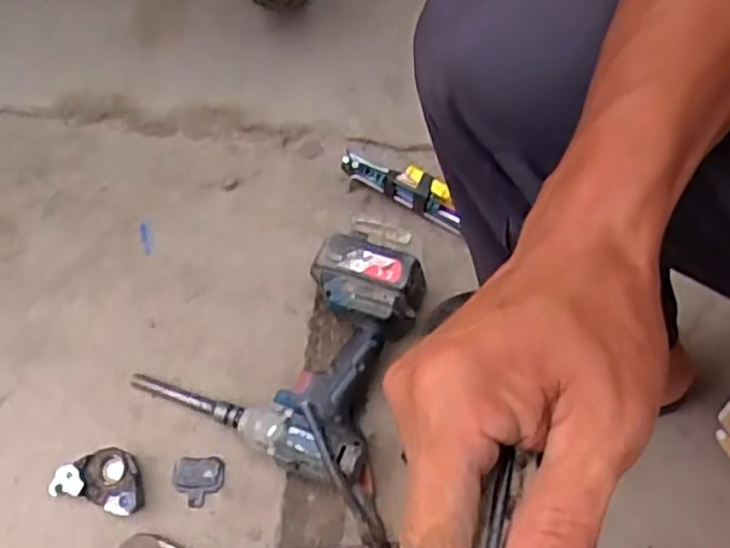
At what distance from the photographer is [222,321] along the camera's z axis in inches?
32.05

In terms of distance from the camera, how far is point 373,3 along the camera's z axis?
101.5 cm

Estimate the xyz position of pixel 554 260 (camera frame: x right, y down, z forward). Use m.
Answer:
(0.064, -0.005, 0.241)

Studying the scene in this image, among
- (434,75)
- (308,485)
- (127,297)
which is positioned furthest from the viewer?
(127,297)

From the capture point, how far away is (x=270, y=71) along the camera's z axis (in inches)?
38.05

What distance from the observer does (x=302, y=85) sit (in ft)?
3.334

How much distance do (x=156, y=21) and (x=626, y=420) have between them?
98.9 cm

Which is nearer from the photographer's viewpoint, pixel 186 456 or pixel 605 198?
pixel 605 198

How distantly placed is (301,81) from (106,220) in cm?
33.2

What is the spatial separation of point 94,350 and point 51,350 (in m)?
0.045

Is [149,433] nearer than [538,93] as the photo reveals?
No

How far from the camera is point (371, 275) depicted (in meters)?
0.752

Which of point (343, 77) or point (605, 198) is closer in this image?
point (605, 198)

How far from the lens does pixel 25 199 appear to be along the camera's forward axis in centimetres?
90.4

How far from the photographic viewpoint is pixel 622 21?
31.2cm

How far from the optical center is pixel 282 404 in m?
0.730

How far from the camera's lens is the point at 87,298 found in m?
0.826

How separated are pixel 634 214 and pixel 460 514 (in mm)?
115

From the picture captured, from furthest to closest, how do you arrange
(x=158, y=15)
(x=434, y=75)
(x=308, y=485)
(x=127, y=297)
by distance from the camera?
(x=158, y=15)
(x=127, y=297)
(x=308, y=485)
(x=434, y=75)

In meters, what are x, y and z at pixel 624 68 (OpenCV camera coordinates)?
(0.103, -0.082, 0.284)

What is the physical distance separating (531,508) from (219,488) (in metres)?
0.594

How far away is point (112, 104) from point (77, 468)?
1.589 feet

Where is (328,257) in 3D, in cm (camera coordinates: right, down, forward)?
(-3.8, -1.7, 76.6)
